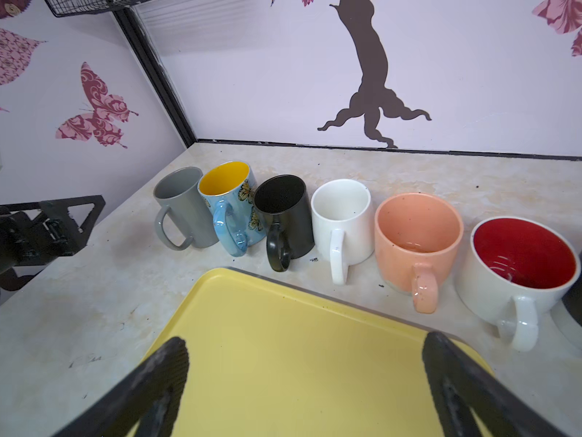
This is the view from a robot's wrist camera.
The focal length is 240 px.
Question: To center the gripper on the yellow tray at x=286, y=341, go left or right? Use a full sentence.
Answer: The side of the gripper that the yellow tray at x=286, y=341 is on is the left.

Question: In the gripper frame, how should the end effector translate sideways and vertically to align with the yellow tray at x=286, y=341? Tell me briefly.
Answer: The gripper should go 1.9 cm left and 18.3 cm down.

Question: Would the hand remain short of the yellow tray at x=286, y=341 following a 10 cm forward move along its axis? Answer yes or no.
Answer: yes

